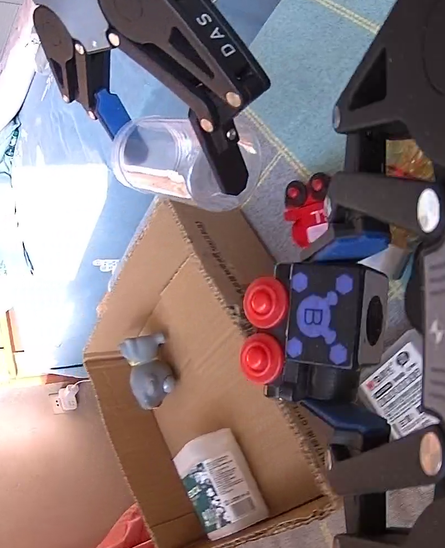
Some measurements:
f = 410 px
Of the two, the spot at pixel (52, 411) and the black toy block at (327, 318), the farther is the spot at pixel (52, 411).
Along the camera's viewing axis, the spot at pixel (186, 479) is 32 cm out.
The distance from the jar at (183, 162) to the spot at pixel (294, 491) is 25 cm.
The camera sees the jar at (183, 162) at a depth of 21 cm.
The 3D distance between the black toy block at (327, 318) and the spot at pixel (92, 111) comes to 21 cm.
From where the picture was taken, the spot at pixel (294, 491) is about 28 cm away.
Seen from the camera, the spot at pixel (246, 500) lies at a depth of 29 cm.
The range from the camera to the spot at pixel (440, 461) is 5 cm.
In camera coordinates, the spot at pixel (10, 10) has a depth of 228 cm.
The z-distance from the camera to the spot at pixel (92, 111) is 26 cm.
